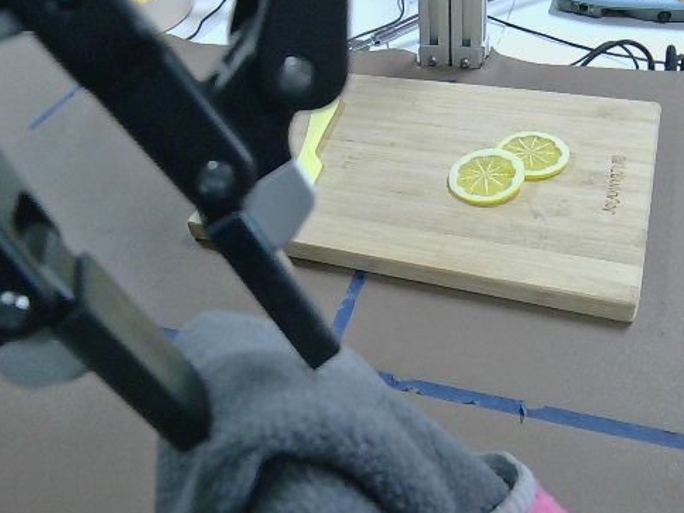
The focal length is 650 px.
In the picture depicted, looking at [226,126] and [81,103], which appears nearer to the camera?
[226,126]

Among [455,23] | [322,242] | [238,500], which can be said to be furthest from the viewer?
[455,23]

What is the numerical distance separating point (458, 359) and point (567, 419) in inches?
2.87

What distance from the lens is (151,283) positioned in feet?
1.60

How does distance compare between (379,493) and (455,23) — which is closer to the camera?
(379,493)

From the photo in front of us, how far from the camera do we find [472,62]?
2.111 feet

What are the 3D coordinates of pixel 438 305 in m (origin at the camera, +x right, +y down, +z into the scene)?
(0.065, 0.033, 0.435)

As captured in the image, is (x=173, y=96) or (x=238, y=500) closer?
(x=173, y=96)

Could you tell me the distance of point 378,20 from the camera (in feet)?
2.64

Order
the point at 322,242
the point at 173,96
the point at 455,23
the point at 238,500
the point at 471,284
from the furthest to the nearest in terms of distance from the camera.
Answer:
the point at 455,23 → the point at 322,242 → the point at 471,284 → the point at 238,500 → the point at 173,96

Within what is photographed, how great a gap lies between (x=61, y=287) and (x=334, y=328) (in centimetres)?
32.8

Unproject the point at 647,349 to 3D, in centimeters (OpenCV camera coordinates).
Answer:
(18.5, 5.7, 38.7)

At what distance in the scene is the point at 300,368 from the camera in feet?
0.47

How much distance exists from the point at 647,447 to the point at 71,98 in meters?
0.64

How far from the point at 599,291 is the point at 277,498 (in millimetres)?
336

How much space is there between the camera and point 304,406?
127 mm

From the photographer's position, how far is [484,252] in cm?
44.6

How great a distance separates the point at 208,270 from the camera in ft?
1.60

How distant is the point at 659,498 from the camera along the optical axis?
0.32m

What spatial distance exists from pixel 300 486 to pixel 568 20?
91.5cm

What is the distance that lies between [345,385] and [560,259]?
328mm

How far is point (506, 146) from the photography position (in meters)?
0.52

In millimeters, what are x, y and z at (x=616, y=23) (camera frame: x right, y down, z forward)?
(371, -315, 874)
